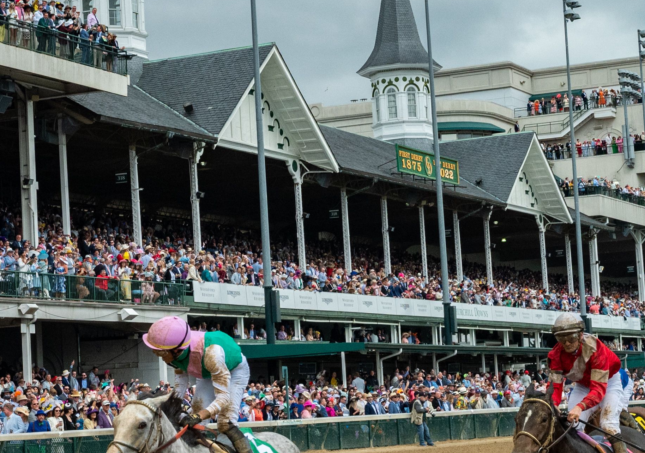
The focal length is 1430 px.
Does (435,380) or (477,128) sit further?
(477,128)

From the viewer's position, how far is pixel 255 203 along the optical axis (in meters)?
49.0

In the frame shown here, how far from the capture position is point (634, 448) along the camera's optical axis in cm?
942

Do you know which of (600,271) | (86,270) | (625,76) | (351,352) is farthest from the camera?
(600,271)

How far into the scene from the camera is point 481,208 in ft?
170

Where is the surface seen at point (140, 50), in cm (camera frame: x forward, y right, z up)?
(4761, -608, 589)

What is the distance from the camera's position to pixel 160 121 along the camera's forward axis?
118 feet

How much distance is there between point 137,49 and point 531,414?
1592 inches

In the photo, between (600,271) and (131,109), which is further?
(600,271)

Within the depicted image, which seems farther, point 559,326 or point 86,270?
point 86,270

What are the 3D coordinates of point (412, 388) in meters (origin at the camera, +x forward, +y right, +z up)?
(35.53, 2.23, -4.02)

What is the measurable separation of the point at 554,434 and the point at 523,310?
40.8 metres

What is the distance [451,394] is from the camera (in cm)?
3551

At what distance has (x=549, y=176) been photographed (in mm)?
56682

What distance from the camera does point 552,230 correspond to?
196 ft

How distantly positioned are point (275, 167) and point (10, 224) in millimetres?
10942

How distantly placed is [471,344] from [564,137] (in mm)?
27842

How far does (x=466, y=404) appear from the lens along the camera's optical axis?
35393 millimetres

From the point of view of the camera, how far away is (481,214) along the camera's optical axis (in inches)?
2069

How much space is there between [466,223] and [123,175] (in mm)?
24527

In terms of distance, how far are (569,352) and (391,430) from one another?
21477 mm

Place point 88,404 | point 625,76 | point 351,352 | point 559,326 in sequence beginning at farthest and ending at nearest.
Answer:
point 625,76 > point 351,352 > point 88,404 > point 559,326

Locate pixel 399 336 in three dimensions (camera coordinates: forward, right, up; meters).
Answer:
(43.40, 2.33, -3.33)
